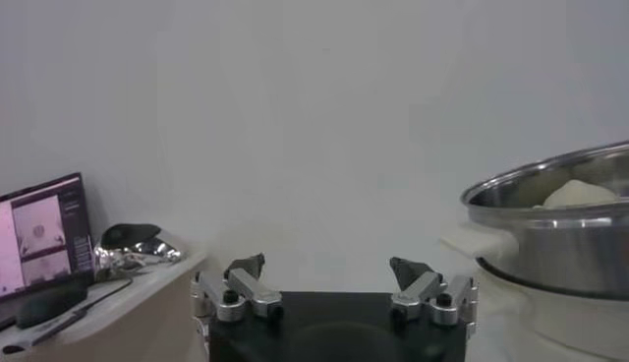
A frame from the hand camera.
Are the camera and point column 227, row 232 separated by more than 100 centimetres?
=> No
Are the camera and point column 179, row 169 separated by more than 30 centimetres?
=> Yes
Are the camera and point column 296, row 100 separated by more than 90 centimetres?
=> No
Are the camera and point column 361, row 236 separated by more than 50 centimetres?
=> Yes
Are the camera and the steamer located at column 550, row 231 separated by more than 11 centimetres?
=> Yes
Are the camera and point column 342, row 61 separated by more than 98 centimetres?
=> No
